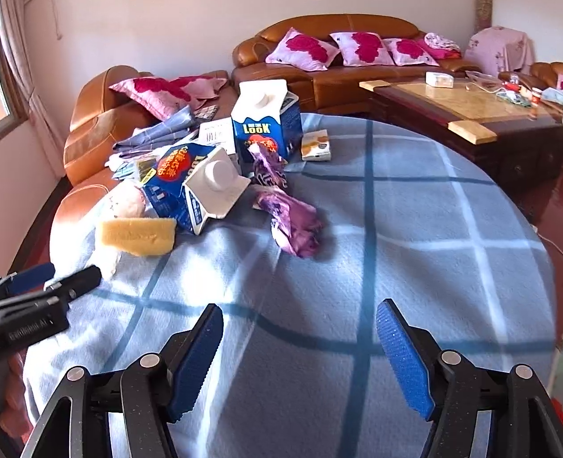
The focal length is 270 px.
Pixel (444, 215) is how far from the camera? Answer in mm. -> 239
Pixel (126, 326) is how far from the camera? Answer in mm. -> 210
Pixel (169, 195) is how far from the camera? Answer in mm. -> 276
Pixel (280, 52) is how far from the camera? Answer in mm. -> 1850
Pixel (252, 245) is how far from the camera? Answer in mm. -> 257
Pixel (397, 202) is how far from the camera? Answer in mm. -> 271
